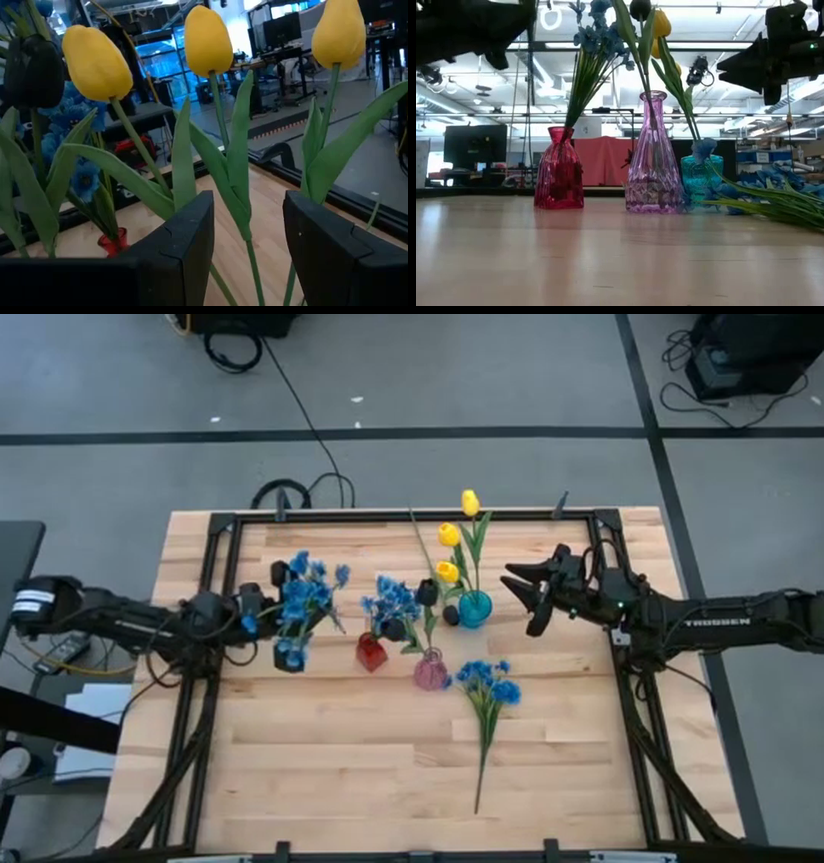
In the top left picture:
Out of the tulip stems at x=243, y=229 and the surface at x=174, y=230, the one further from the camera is the tulip stems at x=243, y=229.
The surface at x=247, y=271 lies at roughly 0.379 m from the camera.
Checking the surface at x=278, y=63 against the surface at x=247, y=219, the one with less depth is the surface at x=247, y=219.
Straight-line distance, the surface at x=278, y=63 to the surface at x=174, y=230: 4.944 m.
